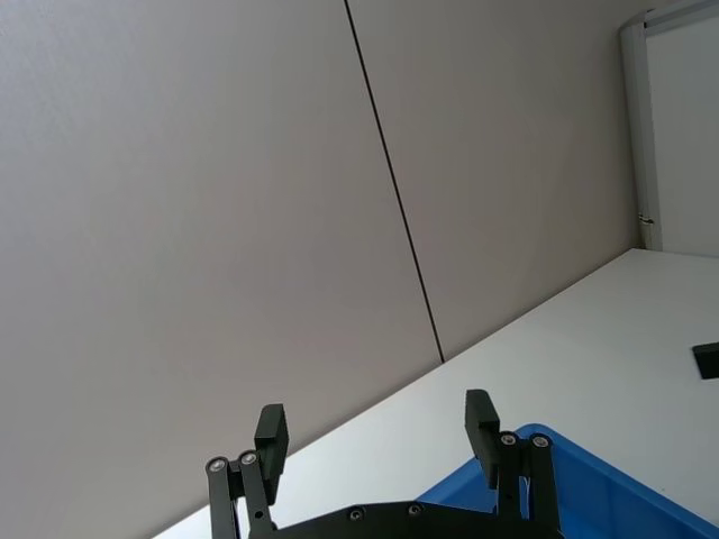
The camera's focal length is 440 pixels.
Query: How far away from the viewer does the spot at pixel column 231, row 282 sit? Answer in a sentence.
Result: The spot at pixel column 231, row 282 appears at a camera distance of 462 millimeters.
Query: the depth at the spot at pixel column 12, row 262? Answer in a sentence.
Result: Relative to the camera, the spot at pixel column 12, row 262 sits at a depth of 373 millimeters.
Query: How far away from the viewer does the spot at pixel column 169, row 338 sit? Answer in a sentence.
Result: The picture puts the spot at pixel column 169, row 338 at a depth of 440 millimeters.
Query: Work out how far the spot at pixel column 154, row 332 is from the camera's viewpoint. Answer in a sentence.
Result: In this image, the depth of the spot at pixel column 154, row 332 is roughly 433 millimeters.
Query: Need to know how much deeper the spot at pixel column 700, row 229 is than the spot at pixel column 629, row 511. Answer in a sentence.
Result: The spot at pixel column 700, row 229 is more remote from the camera than the spot at pixel column 629, row 511 by 364 millimeters.
Query: the depth at the spot at pixel column 367, row 117? Answer in a sentence.
Result: The depth of the spot at pixel column 367, row 117 is 508 millimeters.
Query: how far away is the spot at pixel column 154, row 332 from the spot at pixel column 700, row 229
Answer in a sentence.
Result: The segment joining the spot at pixel column 700, row 229 and the spot at pixel column 154, row 332 has a length of 753 millimeters.
